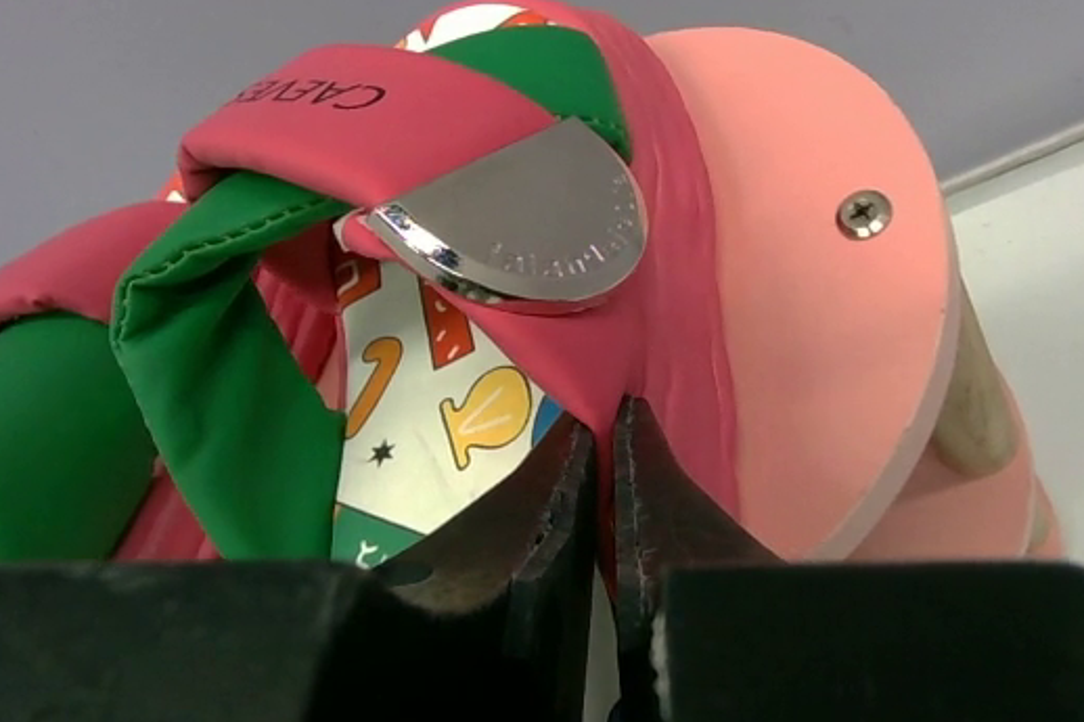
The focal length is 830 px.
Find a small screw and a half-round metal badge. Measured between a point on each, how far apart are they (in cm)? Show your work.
Small screw: pixel (865, 214), depth ~ 18.6 cm
Half-round metal badge: pixel (534, 229), depth ~ 13.6 cm
Gap across the image ~ 6.9 cm
Depth gap = 18.6 - 13.6 = 5.0 cm
Total distance = sqrt(gap across the image**2 + depth gap**2) = sqrt(6.9**2 + 5.0**2) = 8.5 cm
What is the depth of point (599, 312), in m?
0.141
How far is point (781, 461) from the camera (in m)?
0.171
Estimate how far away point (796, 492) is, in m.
0.167
